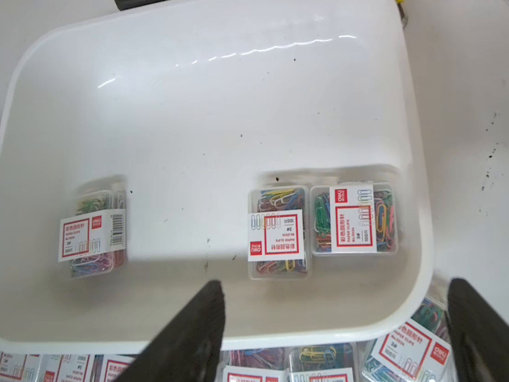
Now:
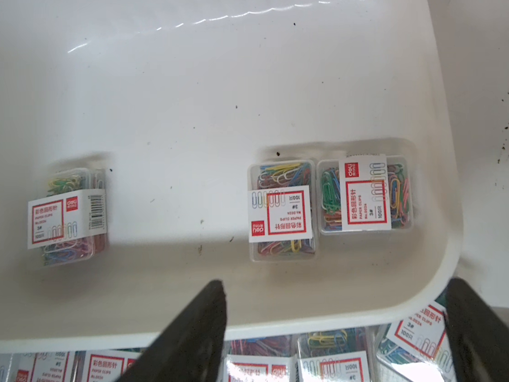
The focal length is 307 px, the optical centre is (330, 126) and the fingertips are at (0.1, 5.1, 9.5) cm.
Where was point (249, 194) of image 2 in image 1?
[248, 216]
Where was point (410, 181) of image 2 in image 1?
[396, 207]
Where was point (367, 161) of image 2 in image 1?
[355, 188]
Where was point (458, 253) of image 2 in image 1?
[431, 275]
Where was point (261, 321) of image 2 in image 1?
[257, 334]
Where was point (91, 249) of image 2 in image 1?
[112, 263]
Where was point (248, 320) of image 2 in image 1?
[246, 332]
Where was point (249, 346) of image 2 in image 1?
[246, 359]
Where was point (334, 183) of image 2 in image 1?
[326, 207]
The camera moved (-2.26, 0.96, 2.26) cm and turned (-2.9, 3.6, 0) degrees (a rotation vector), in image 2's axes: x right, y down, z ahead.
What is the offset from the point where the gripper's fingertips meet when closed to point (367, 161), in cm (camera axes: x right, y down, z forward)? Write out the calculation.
Same point in image 1: (355, 188)
Lens distortion: small
Without the rotation = (355, 188) rotated by (2.9, -3.6, 0) degrees = (336, 172)
Disparity in x = 336 - 367 = -31 px
Pixels from centre = 336 - 330 = 6 px
Depth = (focal length * move right - pixels from centre * move ahead) / disparity = (307 * (-2.26) - 6 * 2.26) / (-31) = (-693.82 - 13.56) / (-31) = -707.38 / (-31) = 22.8 cm
Right of the camera = (x - centre x) * depth / focal length = (367 - 330) * 22.8 / 307 = 2.7 cm
Down from the camera = (y - centre y) * depth / focal length = (161 - 126) * 22.8 / 307 = 2.6 cm
Offset = (right, down, depth) - fingertips = (2.7, 2.6, 22.8) - (0.1, 5.1, 9.5) = (2.6, -2.5, 13.3) cm
Between the fingers? no
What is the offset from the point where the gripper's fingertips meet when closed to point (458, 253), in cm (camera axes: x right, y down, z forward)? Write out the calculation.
Same point in image 1: (431, 275)
Lens distortion: small
Without the rotation = (431, 275) rotated by (2.9, -3.6, 0) degrees = (408, 254)
Disparity in x = 408 - 458 = -50 px
Pixels from centre = 408 - 330 = 78 px
Depth = (focal length * move right - pixels from centre * move ahead) / disparity = (307 * (-2.26) - 78 * 2.26) / (-50) = (-693.82 - 176.28) / (-50) = -870.1 / (-50) = 17.4 cm
Right of the camera: about 7.3 cm
Down from the camera: about 6.7 cm
Offset = (right, down, depth) - fingertips = (7.3, 6.7, 17.4) - (0.1, 5.1, 9.5) = (7.2, 1.6, 7.9) cm
Between the fingers? no
